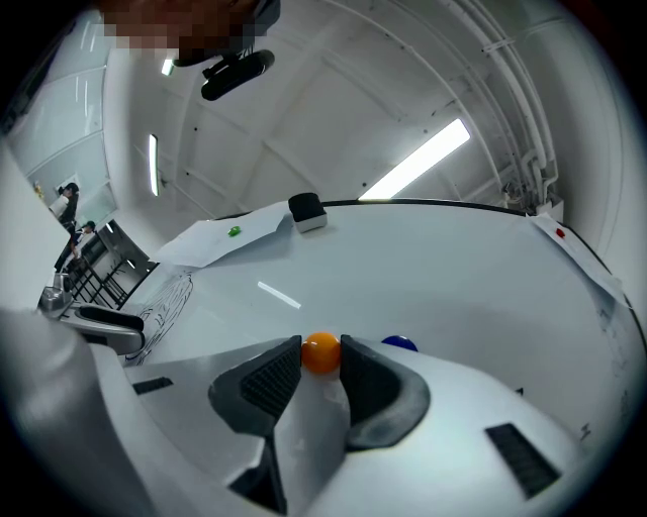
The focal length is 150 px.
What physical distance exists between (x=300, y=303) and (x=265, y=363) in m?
0.08

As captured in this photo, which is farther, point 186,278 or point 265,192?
point 265,192

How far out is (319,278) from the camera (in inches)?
6.55

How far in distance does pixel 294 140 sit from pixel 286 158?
0.952 ft

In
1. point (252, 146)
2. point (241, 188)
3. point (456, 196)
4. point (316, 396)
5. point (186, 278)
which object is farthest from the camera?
point (241, 188)

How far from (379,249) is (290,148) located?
96.33 inches

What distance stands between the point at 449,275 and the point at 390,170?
54.08 inches

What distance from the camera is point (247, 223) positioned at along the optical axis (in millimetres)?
326

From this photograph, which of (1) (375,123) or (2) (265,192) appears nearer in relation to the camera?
(1) (375,123)

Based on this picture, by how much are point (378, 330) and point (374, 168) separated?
229.1 cm

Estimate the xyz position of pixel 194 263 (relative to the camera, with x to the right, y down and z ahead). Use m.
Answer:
(-0.235, 0.004, 0.232)

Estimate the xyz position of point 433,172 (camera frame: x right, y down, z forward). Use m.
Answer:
(1.411, -1.139, 1.541)

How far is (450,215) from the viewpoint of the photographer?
0.22 meters

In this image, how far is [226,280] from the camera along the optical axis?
0.631 ft

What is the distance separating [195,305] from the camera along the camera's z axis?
0.539 ft

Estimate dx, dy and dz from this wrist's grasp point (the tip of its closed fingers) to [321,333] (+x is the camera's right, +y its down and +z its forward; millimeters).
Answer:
(6, 3, 5)

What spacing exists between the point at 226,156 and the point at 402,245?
323.1 centimetres

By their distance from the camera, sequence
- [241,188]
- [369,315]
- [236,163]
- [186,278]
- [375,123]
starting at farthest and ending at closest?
1. [241,188]
2. [236,163]
3. [375,123]
4. [186,278]
5. [369,315]

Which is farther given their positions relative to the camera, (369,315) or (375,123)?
(375,123)

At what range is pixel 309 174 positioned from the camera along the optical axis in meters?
2.13

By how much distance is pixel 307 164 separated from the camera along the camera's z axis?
2.03 meters

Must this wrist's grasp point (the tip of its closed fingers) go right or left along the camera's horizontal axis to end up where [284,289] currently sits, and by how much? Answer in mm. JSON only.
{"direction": "left", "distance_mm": 35}

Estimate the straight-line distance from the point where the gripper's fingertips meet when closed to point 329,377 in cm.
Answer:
3.4

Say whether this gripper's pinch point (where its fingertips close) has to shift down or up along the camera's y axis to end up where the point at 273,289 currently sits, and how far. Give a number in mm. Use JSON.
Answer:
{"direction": "up", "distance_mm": 21}

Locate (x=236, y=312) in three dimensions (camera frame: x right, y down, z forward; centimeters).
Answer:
(-9.4, 5.6, 14.8)

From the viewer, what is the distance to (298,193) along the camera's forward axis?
7.838 ft

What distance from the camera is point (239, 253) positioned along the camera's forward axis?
238 mm
